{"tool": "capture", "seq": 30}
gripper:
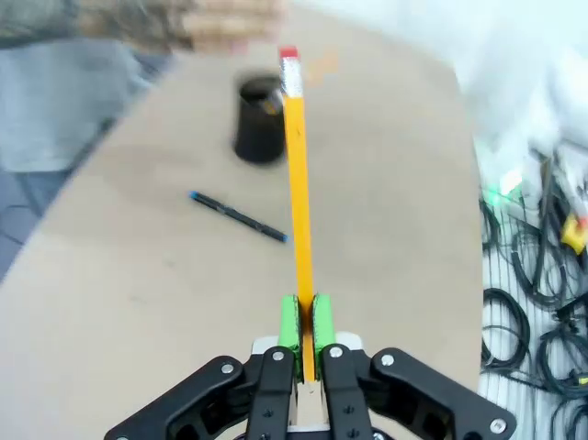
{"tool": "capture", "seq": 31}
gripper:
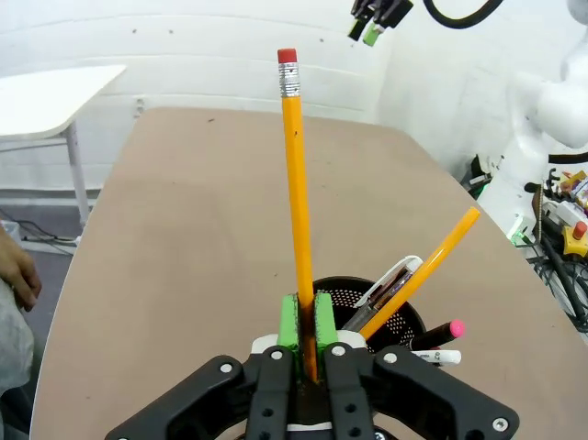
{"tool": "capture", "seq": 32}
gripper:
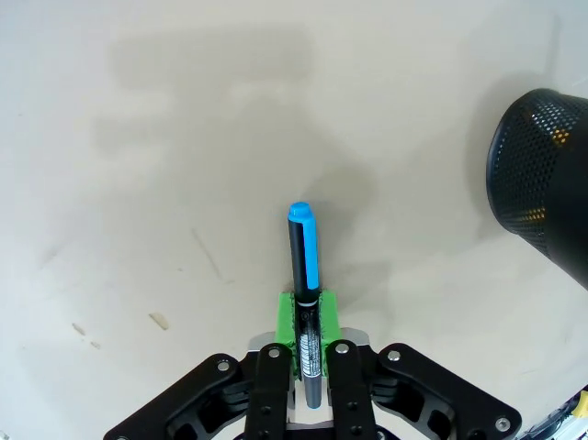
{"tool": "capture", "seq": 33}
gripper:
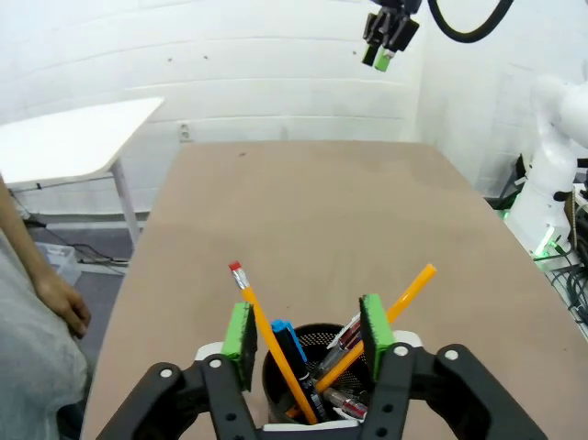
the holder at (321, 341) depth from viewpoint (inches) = 9.4
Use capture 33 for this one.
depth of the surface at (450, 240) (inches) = 18.3
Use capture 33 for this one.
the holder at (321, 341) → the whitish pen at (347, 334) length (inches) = 1.0
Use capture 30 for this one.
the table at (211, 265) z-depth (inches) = 14.7
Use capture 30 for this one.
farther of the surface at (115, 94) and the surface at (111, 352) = surface at (115, 94)
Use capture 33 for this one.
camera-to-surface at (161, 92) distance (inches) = 59.3
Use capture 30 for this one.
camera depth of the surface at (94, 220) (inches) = 14.5
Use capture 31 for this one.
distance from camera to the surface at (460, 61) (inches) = 62.9
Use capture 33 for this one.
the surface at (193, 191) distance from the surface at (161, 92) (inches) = 49.1
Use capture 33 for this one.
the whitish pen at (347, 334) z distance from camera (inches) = 8.8
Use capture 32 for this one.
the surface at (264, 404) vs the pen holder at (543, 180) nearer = surface at (264, 404)
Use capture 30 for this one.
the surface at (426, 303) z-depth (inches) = 16.0
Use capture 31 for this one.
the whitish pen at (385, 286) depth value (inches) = 7.4
